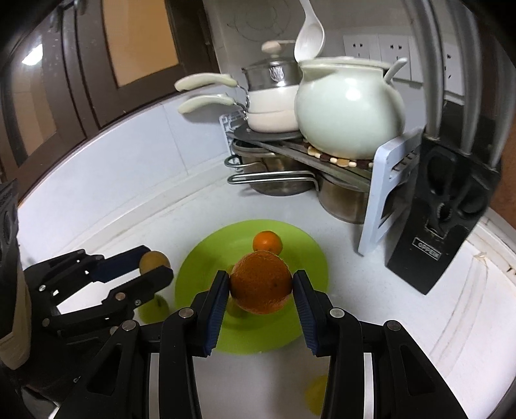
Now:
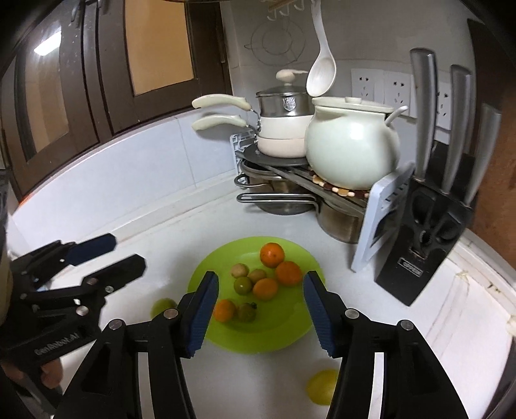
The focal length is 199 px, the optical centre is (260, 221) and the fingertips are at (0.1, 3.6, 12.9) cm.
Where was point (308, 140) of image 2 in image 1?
[298, 106]
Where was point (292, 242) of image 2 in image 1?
[292, 226]
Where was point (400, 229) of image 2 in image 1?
[413, 204]
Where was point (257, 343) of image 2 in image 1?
[255, 342]
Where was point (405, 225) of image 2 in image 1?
[419, 198]
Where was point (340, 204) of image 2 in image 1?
[340, 176]
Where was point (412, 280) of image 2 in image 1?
[429, 263]
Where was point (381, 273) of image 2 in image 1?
[392, 257]
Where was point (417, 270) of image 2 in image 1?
[435, 252]
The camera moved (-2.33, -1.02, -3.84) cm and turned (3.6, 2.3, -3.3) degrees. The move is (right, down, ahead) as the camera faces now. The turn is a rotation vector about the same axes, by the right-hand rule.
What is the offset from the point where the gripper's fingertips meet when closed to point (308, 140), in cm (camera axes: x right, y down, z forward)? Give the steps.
Same point in image 1: (298, 106)
Lens distortion: too large to triangulate
Depth by eye ~ 27.8 cm
Right of the camera ~ 7.2 cm
Down from the camera ~ -12.3 cm
From the fingertips = (right, down, depth) - fingertips = (7.2, -12.3, 27.8) - (0.1, 3.6, 12.9) = (7.1, -15.9, 14.9) cm
Would closing now pinch that exact spot? no
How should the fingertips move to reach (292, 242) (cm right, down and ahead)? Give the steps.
Same point in image 1: (292, 226)
Lens distortion: small
Without the rotation = (292, 226) rotated by (-3.6, -2.3, 3.3) degrees = (283, 240)
Disparity in x = 283 - 292 = -9 px, too small to triangulate
Depth by eye ~ 35.5 cm
Right of the camera ~ 5.8 cm
Down from the camera ~ 3.9 cm
From the fingertips = (right, down, depth) - fingertips = (5.8, 3.9, 35.5) - (0.1, 3.6, 12.9) = (5.7, 0.3, 22.6) cm
Would closing now pinch that exact spot? no
